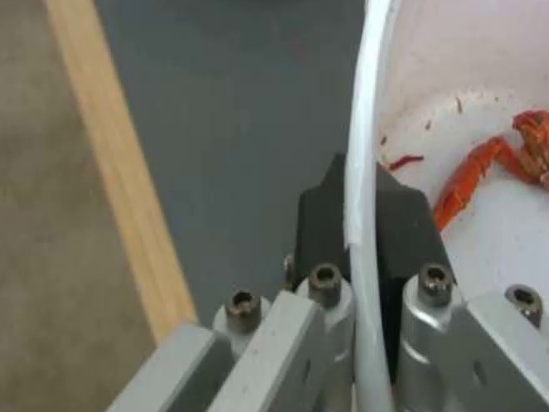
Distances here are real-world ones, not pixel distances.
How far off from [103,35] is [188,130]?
0.08 metres

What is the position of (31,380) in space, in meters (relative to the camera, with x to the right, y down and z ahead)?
(-0.526, 0.286, 0.955)

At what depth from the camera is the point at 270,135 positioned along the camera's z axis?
0.867 feet

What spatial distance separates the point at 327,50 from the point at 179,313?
0.18 metres

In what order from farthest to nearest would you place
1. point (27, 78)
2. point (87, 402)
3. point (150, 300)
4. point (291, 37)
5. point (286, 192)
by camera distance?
point (27, 78)
point (87, 402)
point (291, 37)
point (286, 192)
point (150, 300)

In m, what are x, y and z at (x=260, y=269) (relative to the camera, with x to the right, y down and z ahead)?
(-0.007, 0.026, 0.230)

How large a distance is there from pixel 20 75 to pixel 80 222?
41.2 cm

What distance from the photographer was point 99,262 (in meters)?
1.06

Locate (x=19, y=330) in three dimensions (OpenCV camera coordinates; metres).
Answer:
(-0.573, 0.210, 0.990)

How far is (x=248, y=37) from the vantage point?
293 millimetres

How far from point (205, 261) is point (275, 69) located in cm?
11.8

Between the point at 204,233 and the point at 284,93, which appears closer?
the point at 204,233

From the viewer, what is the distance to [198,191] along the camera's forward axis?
244 mm

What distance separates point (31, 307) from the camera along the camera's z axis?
1010 millimetres

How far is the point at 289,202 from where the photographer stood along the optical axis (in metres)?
0.25

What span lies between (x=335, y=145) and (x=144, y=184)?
0.394 ft

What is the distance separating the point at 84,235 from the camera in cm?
108.4

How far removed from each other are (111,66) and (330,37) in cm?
15.5

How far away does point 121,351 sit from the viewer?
3.267 feet

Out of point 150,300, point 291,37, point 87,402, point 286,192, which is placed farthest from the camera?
point 87,402

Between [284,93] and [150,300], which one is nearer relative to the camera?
[150,300]

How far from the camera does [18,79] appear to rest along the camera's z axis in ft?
4.02

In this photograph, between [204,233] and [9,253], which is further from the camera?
[9,253]
